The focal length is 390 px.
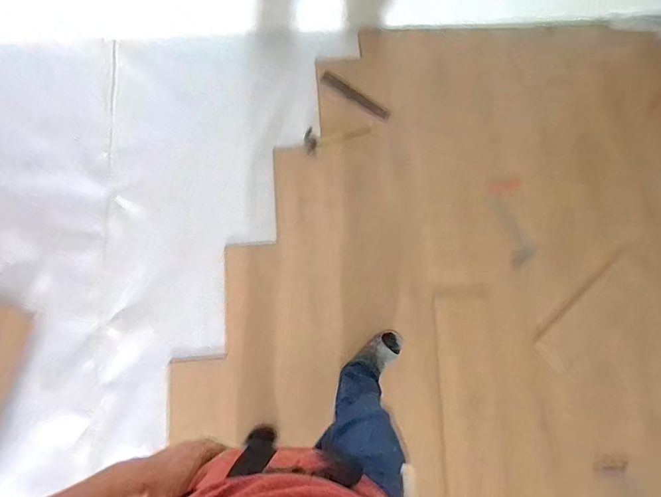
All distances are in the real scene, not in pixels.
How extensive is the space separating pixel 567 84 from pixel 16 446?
8.490 feet

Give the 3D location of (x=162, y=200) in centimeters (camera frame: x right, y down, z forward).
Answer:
(-69.8, -19.7, 162.6)

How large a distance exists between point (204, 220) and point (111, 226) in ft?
1.289

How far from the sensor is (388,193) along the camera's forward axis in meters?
1.701

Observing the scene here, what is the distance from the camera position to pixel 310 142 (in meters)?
1.670

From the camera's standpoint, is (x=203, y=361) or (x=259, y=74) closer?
(x=203, y=361)

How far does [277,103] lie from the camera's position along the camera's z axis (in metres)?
1.779

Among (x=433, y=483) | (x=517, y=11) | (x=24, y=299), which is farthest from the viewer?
(x=517, y=11)

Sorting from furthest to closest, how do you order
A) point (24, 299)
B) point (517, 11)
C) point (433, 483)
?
point (517, 11)
point (24, 299)
point (433, 483)

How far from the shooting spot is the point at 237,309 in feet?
4.976

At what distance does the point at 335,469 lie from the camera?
0.397 metres

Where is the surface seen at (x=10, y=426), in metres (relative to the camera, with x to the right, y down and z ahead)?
(-1.137, 0.632, 1.396)

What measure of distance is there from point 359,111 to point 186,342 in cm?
123.1

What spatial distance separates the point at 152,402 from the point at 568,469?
162.2 cm

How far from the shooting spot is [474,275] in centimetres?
167.1

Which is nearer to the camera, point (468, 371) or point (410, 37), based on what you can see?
point (468, 371)

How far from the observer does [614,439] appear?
1487 mm

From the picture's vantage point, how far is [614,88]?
68.91 inches

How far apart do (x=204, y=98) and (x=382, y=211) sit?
93.9 cm

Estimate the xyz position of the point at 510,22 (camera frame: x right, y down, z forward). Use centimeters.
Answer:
(78.3, -98.3, 171.1)

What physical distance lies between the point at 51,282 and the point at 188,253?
53.5 cm

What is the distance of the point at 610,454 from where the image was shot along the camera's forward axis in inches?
58.32

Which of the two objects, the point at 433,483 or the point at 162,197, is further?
the point at 162,197
